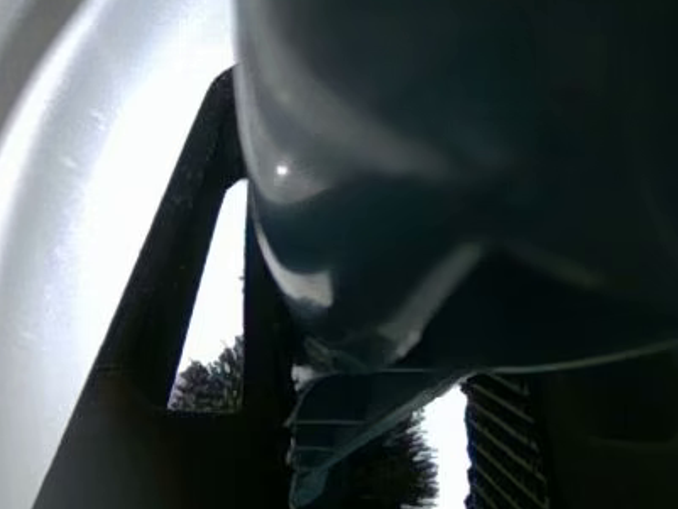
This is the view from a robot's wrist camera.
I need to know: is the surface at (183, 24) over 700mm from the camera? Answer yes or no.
no
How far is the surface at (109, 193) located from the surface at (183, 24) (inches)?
About 2.9in.
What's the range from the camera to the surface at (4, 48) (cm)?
It's about 33.9cm away.
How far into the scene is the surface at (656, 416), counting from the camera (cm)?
Depth: 8.8cm.
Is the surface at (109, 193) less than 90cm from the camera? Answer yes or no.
yes
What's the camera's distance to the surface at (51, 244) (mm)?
Close to 404mm.
